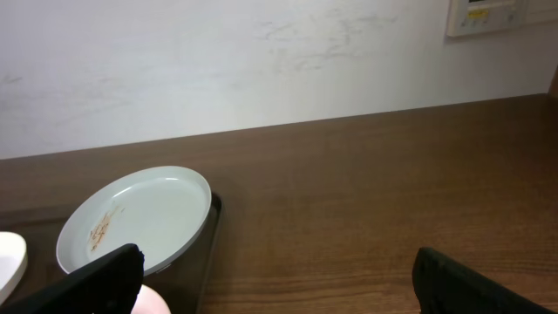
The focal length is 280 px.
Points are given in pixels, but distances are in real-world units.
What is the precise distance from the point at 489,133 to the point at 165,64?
23.85 inches

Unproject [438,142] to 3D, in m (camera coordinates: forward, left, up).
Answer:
(0.471, -0.271, 0.022)

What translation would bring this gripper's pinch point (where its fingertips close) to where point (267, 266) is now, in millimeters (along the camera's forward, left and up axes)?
(204, 10, -82)

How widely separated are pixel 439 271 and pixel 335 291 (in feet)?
0.676

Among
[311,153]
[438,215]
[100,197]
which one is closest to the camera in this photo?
[438,215]

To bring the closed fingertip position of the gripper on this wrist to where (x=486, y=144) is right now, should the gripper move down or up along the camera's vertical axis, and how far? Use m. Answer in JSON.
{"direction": "up", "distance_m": 0.053}

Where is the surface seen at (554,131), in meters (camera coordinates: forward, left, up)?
(0.451, -0.446, 0.040)

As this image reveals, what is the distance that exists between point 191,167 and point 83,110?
1.026ft

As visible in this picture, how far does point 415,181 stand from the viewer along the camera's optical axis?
1.275 ft

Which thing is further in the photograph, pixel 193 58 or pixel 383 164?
pixel 193 58

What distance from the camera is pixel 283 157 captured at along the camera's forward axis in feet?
1.628

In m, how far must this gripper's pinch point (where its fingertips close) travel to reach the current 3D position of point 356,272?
0.215

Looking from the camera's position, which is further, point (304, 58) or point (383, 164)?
point (304, 58)

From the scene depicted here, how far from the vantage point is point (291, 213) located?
14.44 inches

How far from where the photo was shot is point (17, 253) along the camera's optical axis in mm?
342

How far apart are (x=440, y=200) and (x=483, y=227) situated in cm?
5.4

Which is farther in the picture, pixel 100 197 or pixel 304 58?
pixel 304 58

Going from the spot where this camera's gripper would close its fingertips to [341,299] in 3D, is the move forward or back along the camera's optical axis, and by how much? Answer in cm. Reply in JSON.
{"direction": "forward", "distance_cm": 16.1}

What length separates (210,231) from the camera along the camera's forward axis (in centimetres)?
35.7

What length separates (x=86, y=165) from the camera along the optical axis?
1.886ft

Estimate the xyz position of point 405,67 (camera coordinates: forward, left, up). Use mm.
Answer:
(564, -259, 177)

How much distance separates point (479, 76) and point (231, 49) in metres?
0.504

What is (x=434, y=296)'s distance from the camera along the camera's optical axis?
0.271ft

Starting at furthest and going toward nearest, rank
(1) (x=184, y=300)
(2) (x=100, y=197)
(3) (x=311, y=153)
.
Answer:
(3) (x=311, y=153)
(2) (x=100, y=197)
(1) (x=184, y=300)

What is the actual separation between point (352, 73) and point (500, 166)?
30.0 centimetres

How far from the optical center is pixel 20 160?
0.648 metres

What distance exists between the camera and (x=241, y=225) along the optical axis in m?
0.359
